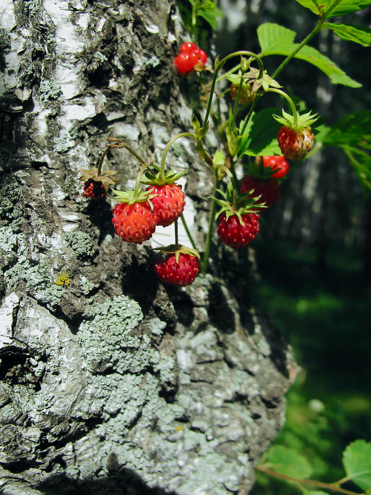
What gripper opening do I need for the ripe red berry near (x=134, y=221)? Close to 1.2 centimetres.
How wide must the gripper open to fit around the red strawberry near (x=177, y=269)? Best guess: 1.3 centimetres.
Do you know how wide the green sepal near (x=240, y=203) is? My estimate is 1.6 centimetres.
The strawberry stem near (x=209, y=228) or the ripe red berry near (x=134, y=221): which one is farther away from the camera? the strawberry stem
